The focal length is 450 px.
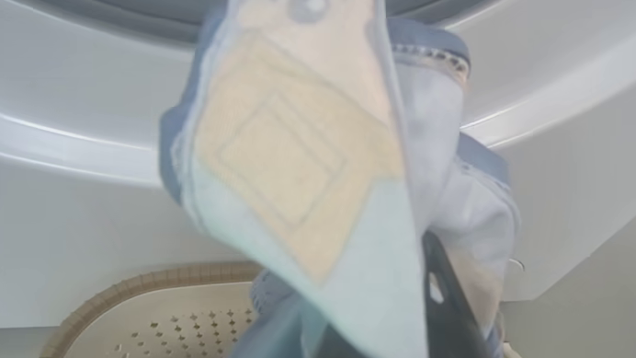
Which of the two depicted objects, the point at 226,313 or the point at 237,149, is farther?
the point at 226,313

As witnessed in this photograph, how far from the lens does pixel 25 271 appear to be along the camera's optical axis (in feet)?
1.045

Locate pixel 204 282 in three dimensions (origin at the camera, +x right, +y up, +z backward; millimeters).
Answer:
(-73, -70, -320)

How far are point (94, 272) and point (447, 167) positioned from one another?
0.294m

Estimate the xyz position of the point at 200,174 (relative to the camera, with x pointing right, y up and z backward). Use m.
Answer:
(-0.020, 0.001, -0.084)

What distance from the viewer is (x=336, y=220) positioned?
7.2 cm

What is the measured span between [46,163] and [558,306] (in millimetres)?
482

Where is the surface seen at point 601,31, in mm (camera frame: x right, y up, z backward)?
(137, 73, -197)

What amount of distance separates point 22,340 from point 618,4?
19.04 inches

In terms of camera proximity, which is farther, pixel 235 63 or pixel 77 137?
pixel 77 137

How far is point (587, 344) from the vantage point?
439mm

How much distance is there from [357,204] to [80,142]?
21.1 cm

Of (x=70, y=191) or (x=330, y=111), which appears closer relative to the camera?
(x=330, y=111)

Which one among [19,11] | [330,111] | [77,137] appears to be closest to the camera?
[330,111]

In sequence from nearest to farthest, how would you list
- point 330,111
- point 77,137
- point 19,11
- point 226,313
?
point 330,111
point 19,11
point 77,137
point 226,313

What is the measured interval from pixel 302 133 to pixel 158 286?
0.270 metres

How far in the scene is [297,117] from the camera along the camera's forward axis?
0.249ft

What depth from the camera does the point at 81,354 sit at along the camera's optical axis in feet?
0.966

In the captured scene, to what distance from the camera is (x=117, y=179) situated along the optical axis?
9.87 inches

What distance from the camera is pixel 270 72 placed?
79 mm

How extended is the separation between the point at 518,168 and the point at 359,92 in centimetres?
21.4

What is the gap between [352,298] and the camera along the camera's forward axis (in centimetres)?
7.0

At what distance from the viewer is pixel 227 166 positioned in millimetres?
81
